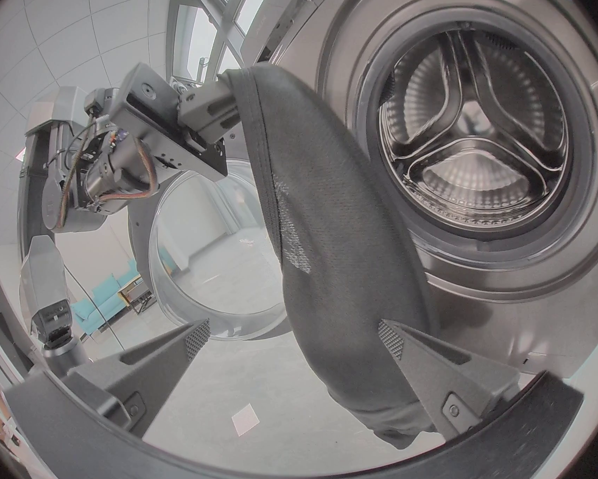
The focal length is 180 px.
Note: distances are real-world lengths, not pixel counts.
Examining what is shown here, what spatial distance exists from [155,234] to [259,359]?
58.8cm

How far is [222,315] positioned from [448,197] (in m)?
0.62

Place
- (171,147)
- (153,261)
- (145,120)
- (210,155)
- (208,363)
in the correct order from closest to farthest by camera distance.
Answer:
1. (145,120)
2. (171,147)
3. (210,155)
4. (153,261)
5. (208,363)

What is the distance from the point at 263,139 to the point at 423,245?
0.29 metres

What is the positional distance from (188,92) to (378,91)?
0.24m

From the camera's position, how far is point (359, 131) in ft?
0.76

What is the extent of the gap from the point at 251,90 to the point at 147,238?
335mm

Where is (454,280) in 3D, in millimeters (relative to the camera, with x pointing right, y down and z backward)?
(262, 71, -250)

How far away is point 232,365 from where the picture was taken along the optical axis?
0.63 meters

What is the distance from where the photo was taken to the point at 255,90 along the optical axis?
0.08 meters

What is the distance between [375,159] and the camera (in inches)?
10.17

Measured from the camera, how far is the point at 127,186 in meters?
0.10

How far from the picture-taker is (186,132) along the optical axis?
9.4 cm

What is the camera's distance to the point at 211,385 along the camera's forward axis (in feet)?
1.83

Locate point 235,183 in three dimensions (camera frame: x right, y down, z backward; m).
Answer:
(-0.098, -0.087, -0.263)

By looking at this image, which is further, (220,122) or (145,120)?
(220,122)

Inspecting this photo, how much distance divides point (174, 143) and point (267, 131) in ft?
0.20

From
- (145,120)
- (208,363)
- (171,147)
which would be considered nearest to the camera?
(145,120)

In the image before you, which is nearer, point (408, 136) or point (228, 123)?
point (228, 123)

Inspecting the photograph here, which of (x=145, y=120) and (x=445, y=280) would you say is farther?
(x=445, y=280)

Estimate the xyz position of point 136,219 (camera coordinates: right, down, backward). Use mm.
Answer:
(-301, -33, -261)

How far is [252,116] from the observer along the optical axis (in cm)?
8.1

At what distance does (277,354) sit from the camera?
60.3cm
